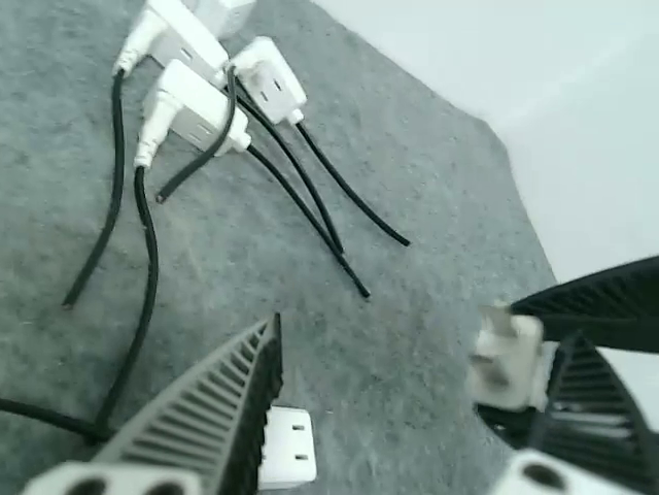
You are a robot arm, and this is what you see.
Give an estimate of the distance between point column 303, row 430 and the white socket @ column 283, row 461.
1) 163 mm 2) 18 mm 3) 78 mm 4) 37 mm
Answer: 2
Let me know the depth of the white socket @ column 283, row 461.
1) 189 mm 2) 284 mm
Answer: 1
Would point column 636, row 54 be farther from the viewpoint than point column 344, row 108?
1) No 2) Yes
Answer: 2
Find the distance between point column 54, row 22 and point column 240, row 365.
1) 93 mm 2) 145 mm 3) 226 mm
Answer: 3
